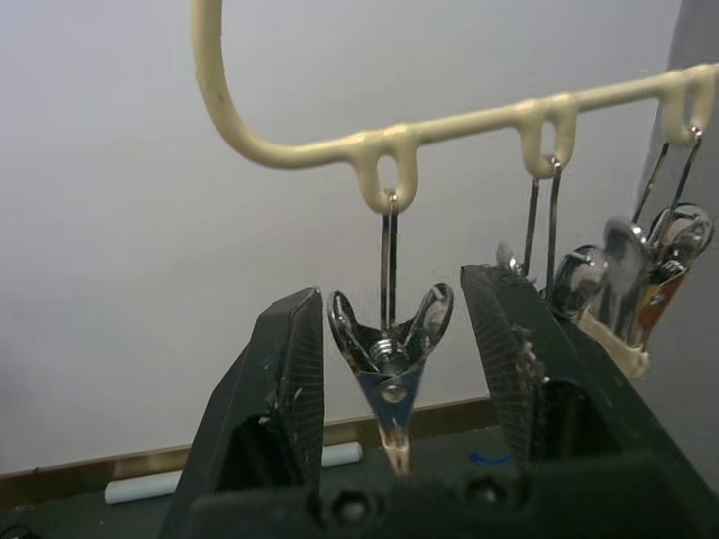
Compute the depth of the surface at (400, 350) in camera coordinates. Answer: 12.2 cm.
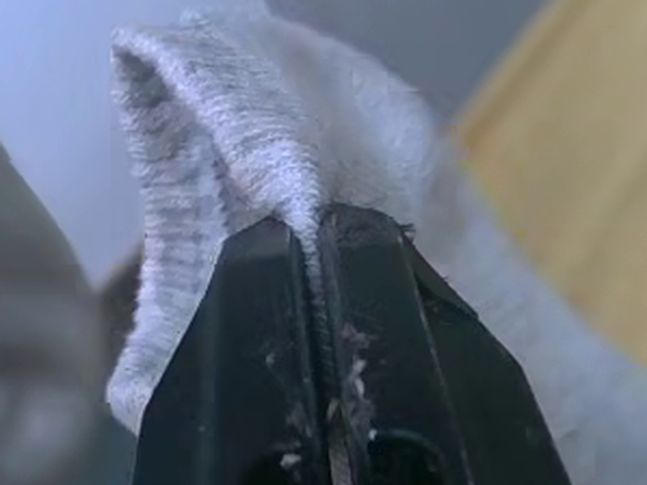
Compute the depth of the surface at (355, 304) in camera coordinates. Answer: 7.7 cm.
